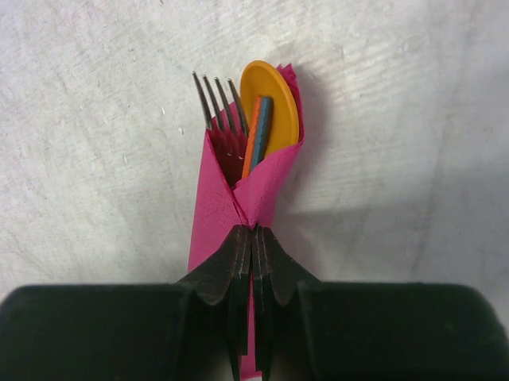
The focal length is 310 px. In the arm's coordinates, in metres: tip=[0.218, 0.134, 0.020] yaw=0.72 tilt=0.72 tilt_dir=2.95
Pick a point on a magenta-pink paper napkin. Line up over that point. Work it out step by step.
Magenta-pink paper napkin: at (225, 206)
Where the gripper would land: (267, 212)
Error right in the picture ≈ -0.013 m
Error up in the picture ≈ 0.008 m
Picture right, in the arm's axes = (cos(yaw), sin(yaw)) = (cos(0.72), sin(0.72)) = (0.752, 0.659)
Picture up, in the arm's axes = (-sin(yaw), cos(yaw)) = (-0.659, 0.752)
Move = error right × picture right + error up × picture up = -0.013 × (0.752, 0.659) + 0.008 × (-0.659, 0.752) = (-0.015, -0.003) m
Target = tip + move = (0.218, 0.134) + (-0.015, -0.003) = (0.203, 0.131) m
Length of the move = √((-0.015)² + (-0.003)²) = 0.015 m
Lined up already (within 0.02 m)? 0.015 < 0.02, so yes
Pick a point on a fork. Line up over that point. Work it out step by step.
Fork: at (241, 132)
Where the gripper would land: (267, 212)
Error right in the picture ≈ -0.012 m
Error up in the picture ≈ 0.042 m
Picture right, in the arm's axes = (cos(yaw), sin(yaw)) = (cos(0.72), sin(0.72)) = (0.752, 0.659)
Picture up, in the arm's axes = (-sin(yaw), cos(yaw)) = (-0.659, 0.752)
Move = error right × picture right + error up × picture up = -0.012 × (0.752, 0.659) + 0.042 × (-0.659, 0.752) = (-0.037, 0.024) m
Target = tip + move = (0.218, 0.134) + (-0.037, 0.024) = (0.181, 0.158) m
Length of the move = √((-0.037)² + 0.024²) = 0.044 m
Lined up already (within 0.02 m)? 0.044 ≥ 0.02, so no
